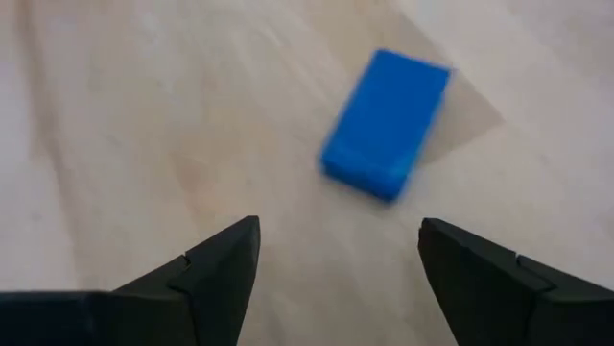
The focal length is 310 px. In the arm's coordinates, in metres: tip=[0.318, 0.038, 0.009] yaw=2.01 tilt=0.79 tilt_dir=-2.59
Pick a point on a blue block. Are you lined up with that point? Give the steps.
Blue block: pixel (386, 122)
Going straight down, the gripper lands at: (339, 237)
Offset right in the picture ≈ 0.020 m
Offset up in the picture ≈ 0.043 m
Picture right, in the arm's axes = (cos(yaw), sin(yaw)) = (cos(2.01), sin(2.01)) = (-0.425, 0.905)
Picture up, in the arm's axes = (-sin(yaw), cos(yaw)) = (-0.905, -0.425)
Move = offset right × picture right + offset up × picture up = 0.020 × (-0.425, 0.905) + 0.043 × (-0.905, -0.425) = (-0.047, 0.000) m
Goal = tip + move = (0.318, 0.038) + (-0.047, 0.000) = (0.271, 0.038) m
Length of the move = √((-0.047)² + 0.000²) = 0.047 m
Lined up (within 0.02 m)? 0.047 ≥ 0.02, so no
